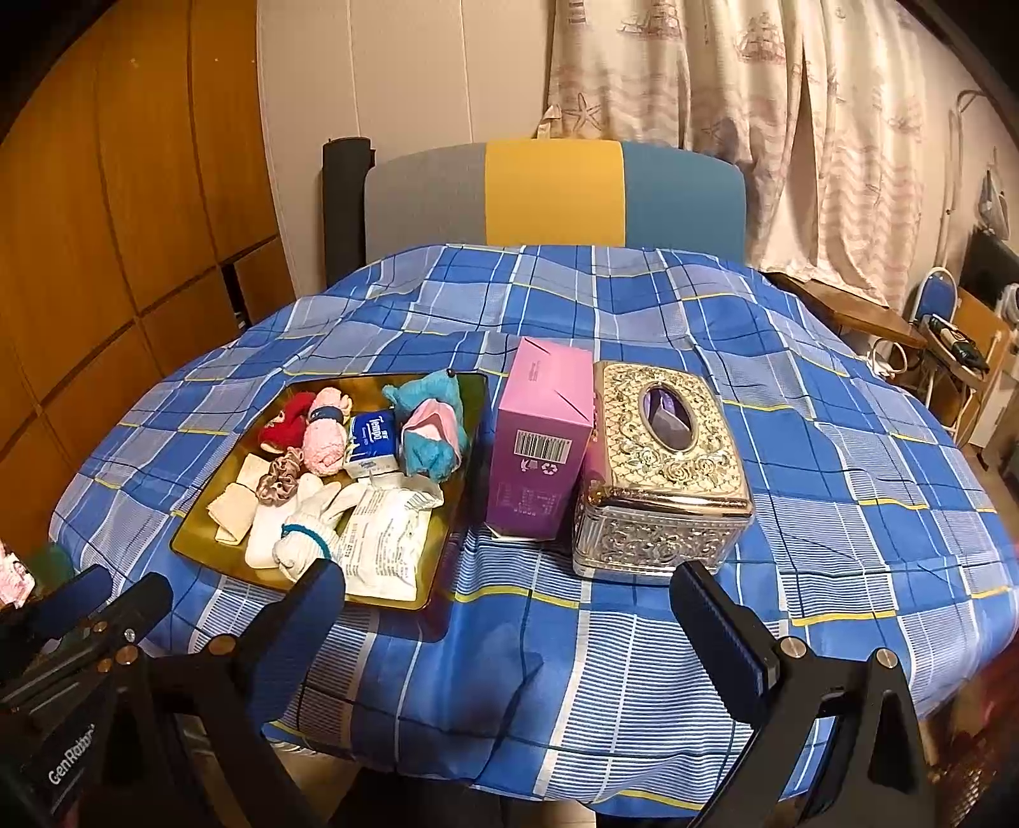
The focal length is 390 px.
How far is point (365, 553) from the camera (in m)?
0.276
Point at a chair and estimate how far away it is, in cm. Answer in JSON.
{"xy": [555, 192], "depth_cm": 87.3}
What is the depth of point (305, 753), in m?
0.199
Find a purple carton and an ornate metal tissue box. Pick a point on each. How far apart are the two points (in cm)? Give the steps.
Purple carton: at (542, 440), depth ≈ 24.0 cm
Ornate metal tissue box: at (663, 465), depth ≈ 23.3 cm
Offset in the image plane ≈ 7.8 cm
Depth offset = 24.0 - 23.3 = 0.7 cm
Total distance = √(offset in the image plane² + depth offset²) = √(7.8² + 0.7²) = 7.8 cm
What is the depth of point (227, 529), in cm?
30.1
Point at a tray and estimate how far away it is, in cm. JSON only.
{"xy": [204, 529], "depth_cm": 30.5}
